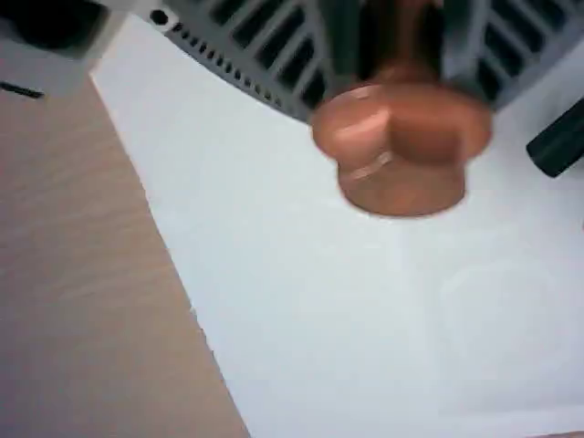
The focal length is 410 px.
3D distance between the spot at pixel (x=244, y=305) and the spot at pixel (x=65, y=272) (m): 0.14
the spot at pixel (x=341, y=393) camera distance (m): 0.30
true distance the spot at pixel (x=42, y=359) to the spot at pixel (x=341, y=393) (m): 0.22
sensor-to-spot at pixel (x=65, y=272) distance (m): 0.31
3D distance between the spot at pixel (x=37, y=355) and the spot at pixel (x=154, y=392) (m): 0.09
